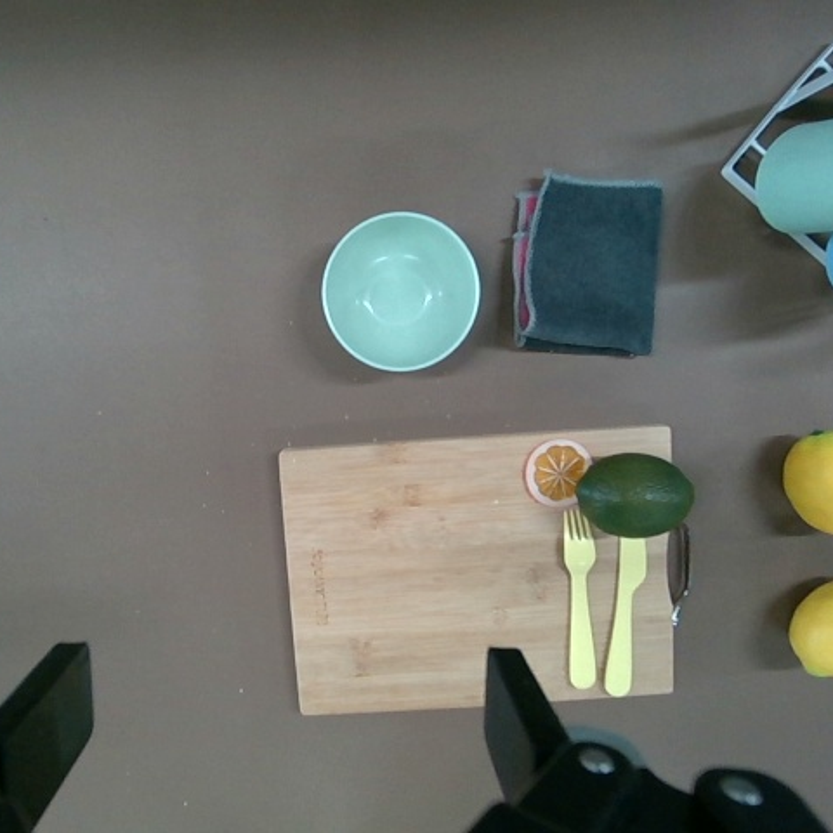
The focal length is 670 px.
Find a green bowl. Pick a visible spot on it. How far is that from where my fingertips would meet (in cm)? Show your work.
Where the fingertips would meet: pixel (295, 663), depth ≈ 16.4 cm
Green bowl: pixel (401, 292), depth ≈ 55.1 cm
Ahead = object depth - fingertip depth = 55.1 - 16.4 = 38.7 cm
Right of the fingertips ≈ 6.2 cm
Down from the fingertips ≈ -16.4 cm
Total distance = sqrt(ahead^2 + right^2 + down^2) = sqrt(38.7^2 + 6.2^2 + (-16.4)^2) = 42.5 cm
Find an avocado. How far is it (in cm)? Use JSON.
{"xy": [634, 495], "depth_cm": 50.2}
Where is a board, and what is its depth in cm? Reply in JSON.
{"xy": [474, 582], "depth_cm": 57.3}
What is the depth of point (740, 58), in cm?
53.5
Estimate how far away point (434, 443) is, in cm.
56.2
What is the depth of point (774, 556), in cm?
57.6
